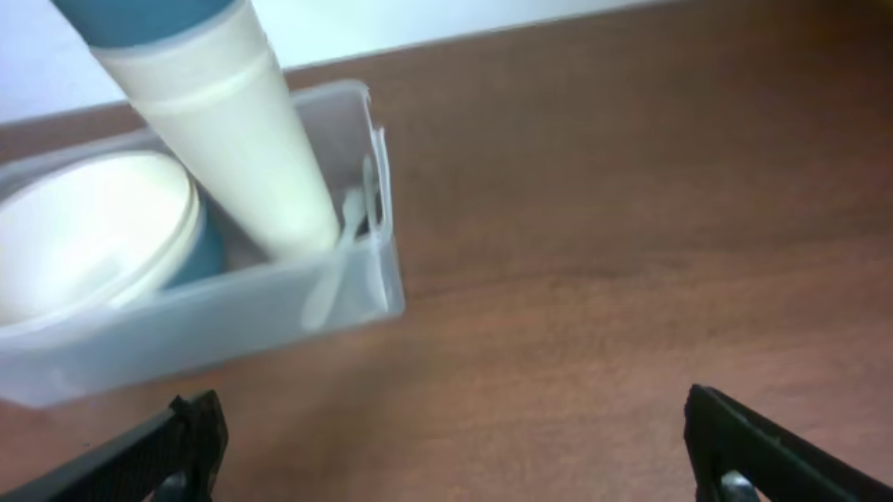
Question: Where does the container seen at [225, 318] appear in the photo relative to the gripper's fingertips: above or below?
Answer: above

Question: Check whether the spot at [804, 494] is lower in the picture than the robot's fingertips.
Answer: yes

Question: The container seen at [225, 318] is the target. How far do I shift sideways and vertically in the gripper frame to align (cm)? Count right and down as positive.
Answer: -14.0, 8.9

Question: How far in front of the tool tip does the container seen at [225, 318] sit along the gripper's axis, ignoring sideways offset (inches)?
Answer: 6.7

